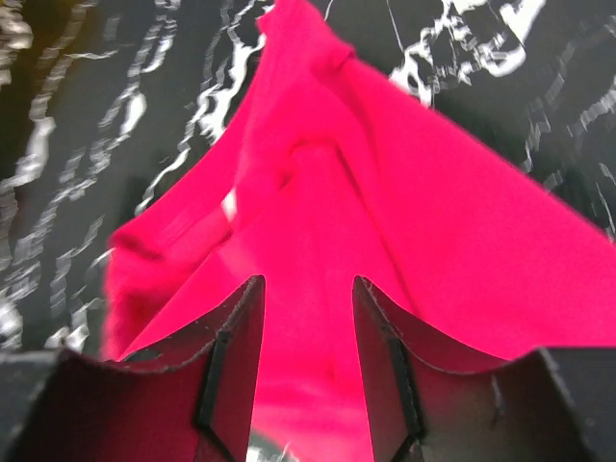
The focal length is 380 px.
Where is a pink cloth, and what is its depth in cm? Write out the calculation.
Position in the image: (353, 182)
Edge pixels: (254, 415), (472, 137)
Size in the image = √((472 - 254)² + (415 - 137)²) = 353 px
True size ≈ 20.7 cm
Depth = focal length × true size / size in the image = 380 × 20.7 / 353 = 22.3 cm
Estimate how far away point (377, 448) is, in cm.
10.2
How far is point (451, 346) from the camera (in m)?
0.079
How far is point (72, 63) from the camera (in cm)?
24.9
